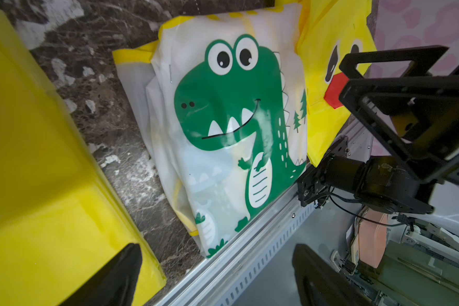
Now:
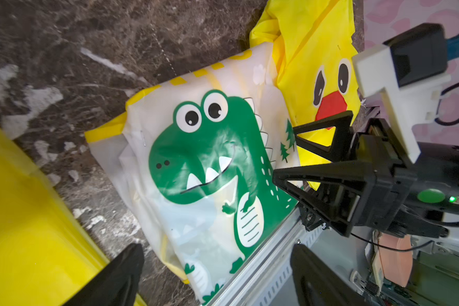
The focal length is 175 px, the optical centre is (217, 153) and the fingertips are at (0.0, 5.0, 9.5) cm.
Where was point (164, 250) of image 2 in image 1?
[176, 199]
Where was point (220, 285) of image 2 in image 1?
[224, 241]
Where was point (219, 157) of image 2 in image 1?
[242, 109]
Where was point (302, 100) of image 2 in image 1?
[317, 72]
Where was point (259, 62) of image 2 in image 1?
[288, 19]
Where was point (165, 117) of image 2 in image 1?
[196, 52]
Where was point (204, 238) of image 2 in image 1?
[217, 190]
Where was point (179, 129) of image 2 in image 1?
[209, 69]
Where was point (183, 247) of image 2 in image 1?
[197, 195]
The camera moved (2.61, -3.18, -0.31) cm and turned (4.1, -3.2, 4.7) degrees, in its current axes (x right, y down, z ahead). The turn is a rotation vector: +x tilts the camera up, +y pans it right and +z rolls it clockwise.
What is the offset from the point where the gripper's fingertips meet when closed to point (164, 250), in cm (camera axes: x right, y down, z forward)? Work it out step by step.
In image 1: (176, 199)
Lens distortion: small, but non-square pixels can throw off triangulation
Estimated depth ≈ 16.8 cm
Right of the camera ≈ -5.1 cm
Down from the camera ≈ 8.7 cm
Offset = (right, down, depth) - fingertips = (-5.1, 8.7, 16.8) - (0.0, 5.0, 9.5) = (-5.1, 3.7, 7.3) cm
Would closing now pinch that exact spot? no
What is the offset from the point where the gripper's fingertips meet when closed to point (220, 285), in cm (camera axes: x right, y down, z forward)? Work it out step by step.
In image 1: (224, 241)
Lens distortion: small, but non-square pixels can throw off triangulation
Estimated depth ≈ 19.6 cm
Right of the camera ≈ 0.3 cm
Down from the camera ≈ 13.8 cm
Offset = (right, down, depth) - fingertips = (0.3, 13.8, 19.6) - (0.0, 5.0, 9.5) = (0.3, 8.8, 10.1) cm
Would closing now pinch that exact spot? no
